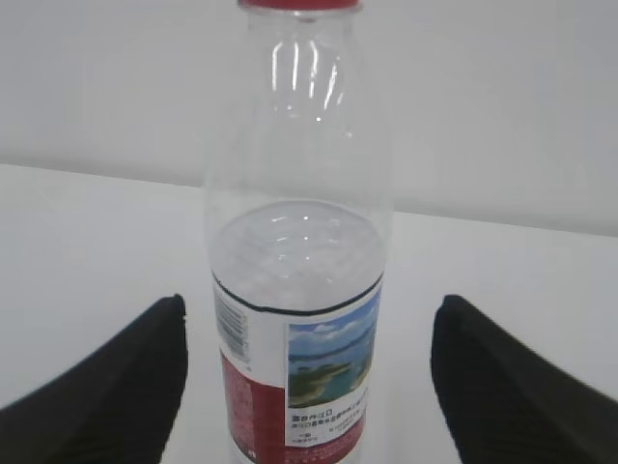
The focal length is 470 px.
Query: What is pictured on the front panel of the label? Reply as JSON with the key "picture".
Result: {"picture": "a landscape with blue water and green land"}
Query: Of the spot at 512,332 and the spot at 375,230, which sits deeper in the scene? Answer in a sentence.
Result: From the camera's viewpoint, the farther of the spot at 512,332 and the spot at 375,230 is the spot at 375,230.
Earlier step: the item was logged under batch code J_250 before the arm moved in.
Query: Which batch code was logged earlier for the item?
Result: J_250
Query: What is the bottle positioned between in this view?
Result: It is between two dark gripper fingers.
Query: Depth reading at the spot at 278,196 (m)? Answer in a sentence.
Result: In camera coordinates, the spot at 278,196 has a depth of 0.461 metres.
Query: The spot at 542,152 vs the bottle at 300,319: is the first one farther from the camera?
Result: Yes
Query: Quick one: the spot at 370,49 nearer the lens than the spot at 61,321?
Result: No
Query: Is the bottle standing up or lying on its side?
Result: The bottle is standing upright.
